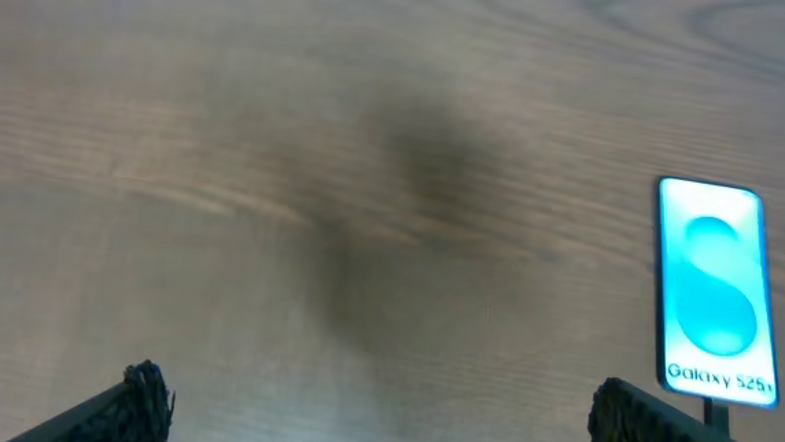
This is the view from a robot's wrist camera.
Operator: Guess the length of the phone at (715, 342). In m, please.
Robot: 0.157m.
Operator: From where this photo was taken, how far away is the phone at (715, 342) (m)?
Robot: 0.298m.
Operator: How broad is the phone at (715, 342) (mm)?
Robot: 78mm.
